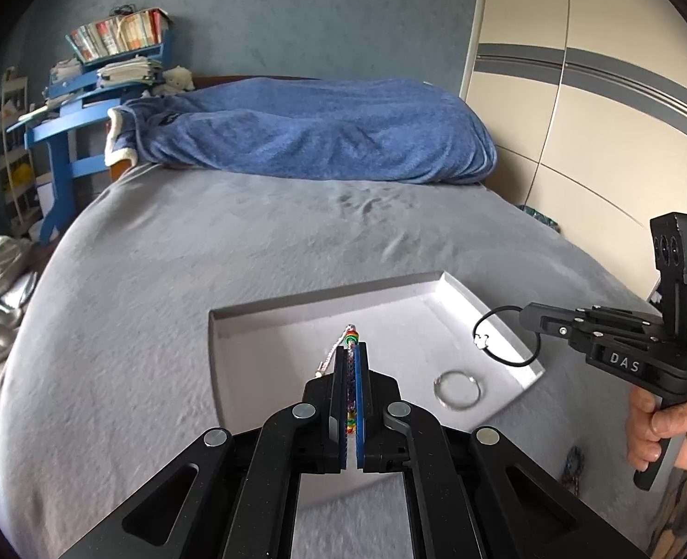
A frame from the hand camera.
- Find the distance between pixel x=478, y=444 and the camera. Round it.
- 6 cm
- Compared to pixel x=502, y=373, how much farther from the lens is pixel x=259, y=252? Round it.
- 14 cm
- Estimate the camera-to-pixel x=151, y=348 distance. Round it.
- 24 cm
